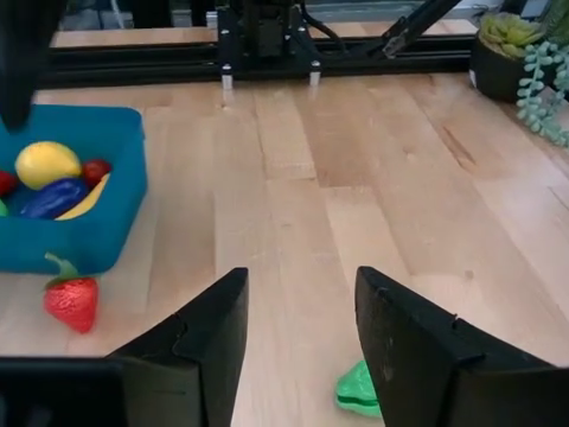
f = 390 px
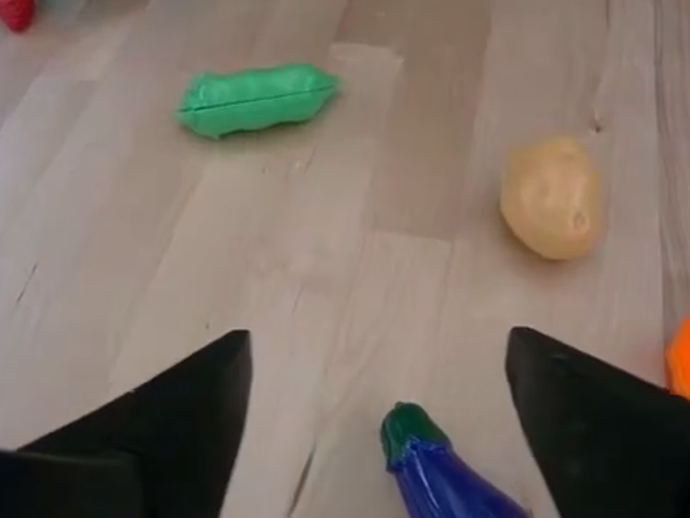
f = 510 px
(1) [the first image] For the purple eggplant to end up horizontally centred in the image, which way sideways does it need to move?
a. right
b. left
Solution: a
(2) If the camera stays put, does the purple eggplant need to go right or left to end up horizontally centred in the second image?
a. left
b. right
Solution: a
